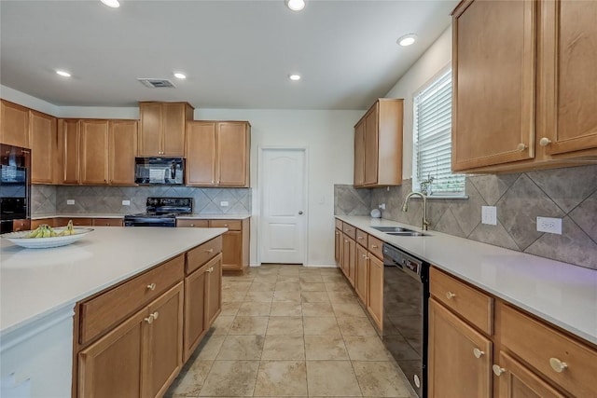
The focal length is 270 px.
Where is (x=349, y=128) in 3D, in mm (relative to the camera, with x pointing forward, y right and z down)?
(4570, 873, -1218)

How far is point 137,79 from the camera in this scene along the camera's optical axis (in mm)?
3406

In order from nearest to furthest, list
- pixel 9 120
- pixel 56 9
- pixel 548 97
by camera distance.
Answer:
pixel 548 97
pixel 56 9
pixel 9 120

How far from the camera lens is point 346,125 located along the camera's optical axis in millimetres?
4570

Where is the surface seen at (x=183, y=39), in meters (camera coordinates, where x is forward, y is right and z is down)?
(2.53, -1.09, -1.51)

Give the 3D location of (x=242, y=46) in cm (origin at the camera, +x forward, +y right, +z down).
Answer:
(263, -56, -151)

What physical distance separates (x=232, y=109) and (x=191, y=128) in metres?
0.78

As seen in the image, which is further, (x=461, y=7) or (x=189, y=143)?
(x=189, y=143)

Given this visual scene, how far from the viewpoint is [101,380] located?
98cm

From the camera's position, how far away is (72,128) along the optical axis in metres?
4.18

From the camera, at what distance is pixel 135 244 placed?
1643 mm

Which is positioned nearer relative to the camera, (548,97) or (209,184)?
(548,97)

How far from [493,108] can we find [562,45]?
1.22 ft

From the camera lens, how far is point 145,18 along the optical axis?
222cm

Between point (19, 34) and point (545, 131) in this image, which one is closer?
point (545, 131)

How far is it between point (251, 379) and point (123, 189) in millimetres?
4038

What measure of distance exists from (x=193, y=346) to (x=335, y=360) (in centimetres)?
103

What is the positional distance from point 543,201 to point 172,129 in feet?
14.4

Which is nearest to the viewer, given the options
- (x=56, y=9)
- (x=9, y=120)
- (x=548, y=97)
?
(x=548, y=97)

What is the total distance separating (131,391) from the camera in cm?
116

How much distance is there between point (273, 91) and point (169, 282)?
3.05 m

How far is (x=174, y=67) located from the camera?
308 centimetres

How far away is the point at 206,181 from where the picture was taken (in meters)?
4.20
